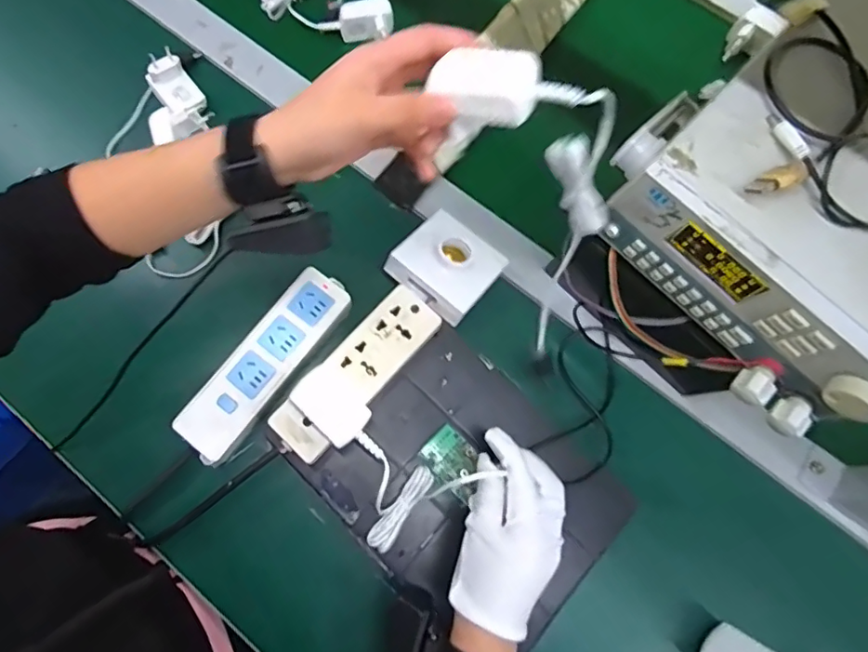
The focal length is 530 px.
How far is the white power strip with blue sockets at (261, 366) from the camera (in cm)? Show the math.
Endpoints: (337, 280), (193, 447)
True size: about 20.6 cm
Apparent size = sqrt((337 - 193)^2 + (447 - 280)^2) = 221 px
Depth = focal length * true size / apparent size = 530 * 20.6 / 221 = 49.4 cm
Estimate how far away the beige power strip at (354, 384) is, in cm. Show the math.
Endpoints: (287, 447), (429, 306)
True size: about 17.8 cm
Apparent size = sqrt((429 - 287)^2 + (447 - 306)^2) = 200 px
Depth = focal length * true size / apparent size = 530 * 17.8 / 200 = 47.2 cm
